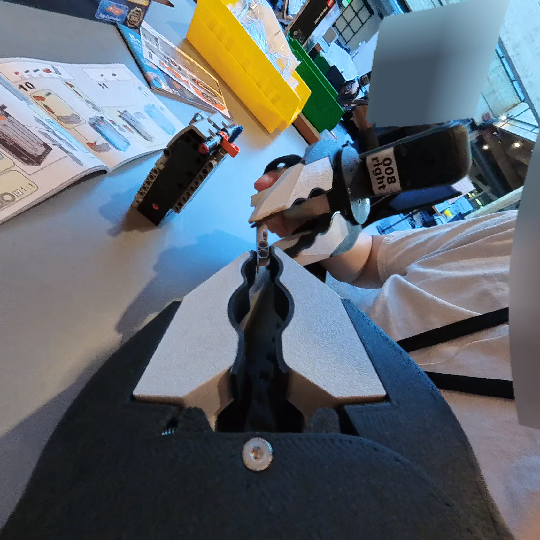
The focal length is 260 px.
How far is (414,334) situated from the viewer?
0.278m

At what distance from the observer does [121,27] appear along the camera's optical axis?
39.8 cm

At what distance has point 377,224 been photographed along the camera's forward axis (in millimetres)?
3601

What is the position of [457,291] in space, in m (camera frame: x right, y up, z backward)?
(0.200, -0.023, -0.280)

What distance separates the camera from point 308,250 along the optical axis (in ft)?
0.609

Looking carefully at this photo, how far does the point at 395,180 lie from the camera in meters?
0.240

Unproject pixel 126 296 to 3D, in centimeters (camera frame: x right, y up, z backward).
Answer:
(-12.2, -2.2, -21.5)

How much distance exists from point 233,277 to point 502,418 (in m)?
0.236

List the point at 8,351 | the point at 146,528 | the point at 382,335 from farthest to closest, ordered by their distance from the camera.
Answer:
1. the point at 8,351
2. the point at 382,335
3. the point at 146,528

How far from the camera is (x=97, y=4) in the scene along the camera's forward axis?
0.350 metres

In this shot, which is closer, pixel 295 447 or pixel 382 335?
pixel 295 447

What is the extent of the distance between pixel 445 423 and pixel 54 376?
206 mm

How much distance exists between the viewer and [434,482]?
4.9 cm

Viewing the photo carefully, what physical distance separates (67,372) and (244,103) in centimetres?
65.1

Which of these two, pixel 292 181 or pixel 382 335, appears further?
pixel 292 181

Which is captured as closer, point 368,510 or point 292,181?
point 368,510

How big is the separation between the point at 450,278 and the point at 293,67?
0.685 m

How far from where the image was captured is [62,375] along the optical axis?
16.2cm

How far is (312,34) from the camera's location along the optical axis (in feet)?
3.455

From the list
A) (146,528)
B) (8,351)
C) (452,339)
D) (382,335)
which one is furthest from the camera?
(452,339)

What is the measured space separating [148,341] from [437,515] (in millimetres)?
77

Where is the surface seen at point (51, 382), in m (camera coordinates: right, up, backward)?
(-0.137, -0.070, -0.157)

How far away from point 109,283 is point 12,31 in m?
0.292
